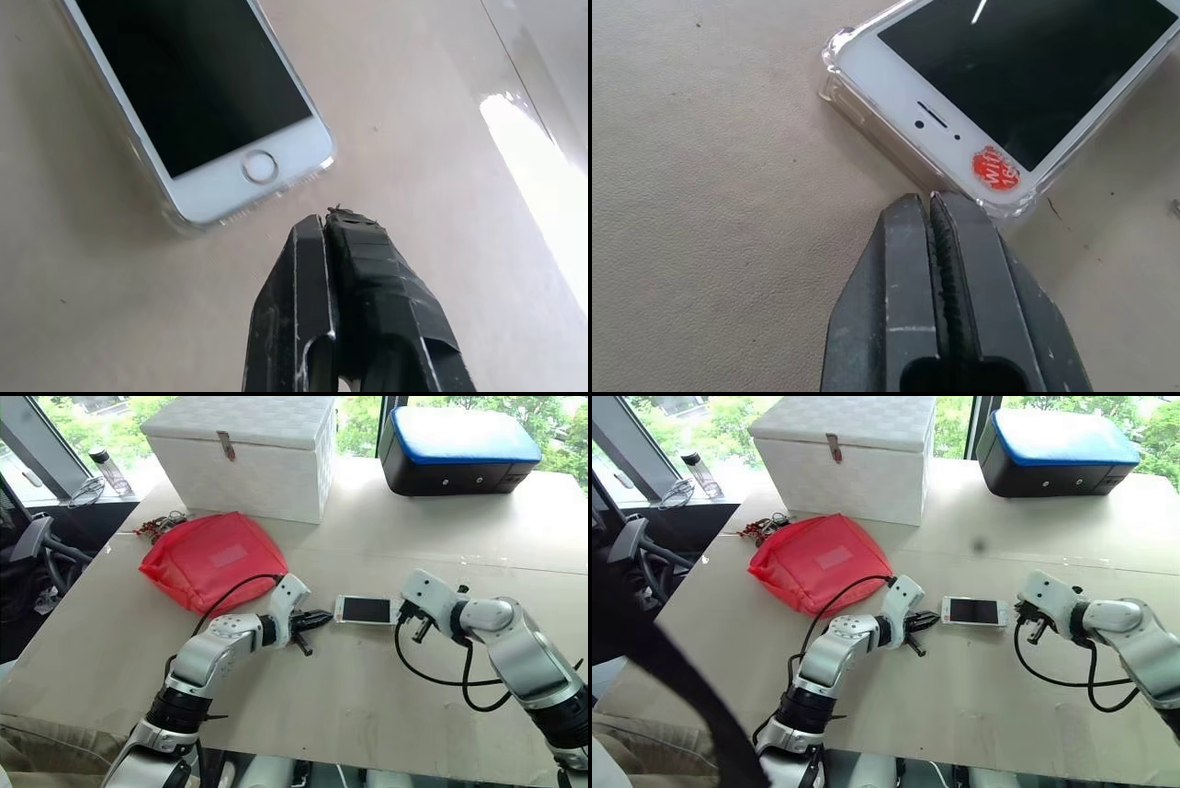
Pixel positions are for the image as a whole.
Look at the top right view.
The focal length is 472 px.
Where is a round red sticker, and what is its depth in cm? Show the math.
Location: (995, 169)
Edge pixels: (975, 153), (1013, 189)
Apparent size = sqrt((1013 - 975)^2 + (189 - 153)^2) = 52 px
Real size: about 1.2 cm
Distance = focal length * real size / apparent size = 472 * 1.2 / 52 = 10.9 cm
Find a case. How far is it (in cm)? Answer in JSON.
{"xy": [1027, 206], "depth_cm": 10.9}
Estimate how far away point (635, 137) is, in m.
0.100
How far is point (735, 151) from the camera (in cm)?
10.4
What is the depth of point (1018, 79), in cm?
12.4
